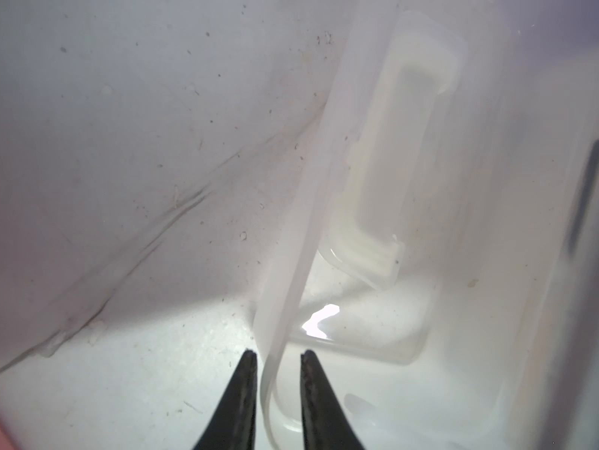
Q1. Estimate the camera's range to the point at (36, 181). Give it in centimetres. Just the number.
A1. 9.3

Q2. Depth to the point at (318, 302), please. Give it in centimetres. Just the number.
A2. 14.8

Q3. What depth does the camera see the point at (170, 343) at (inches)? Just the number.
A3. 4.7

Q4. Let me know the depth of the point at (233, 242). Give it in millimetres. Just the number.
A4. 127

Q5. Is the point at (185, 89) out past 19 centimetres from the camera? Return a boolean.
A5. False

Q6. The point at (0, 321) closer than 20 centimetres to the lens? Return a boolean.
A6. True

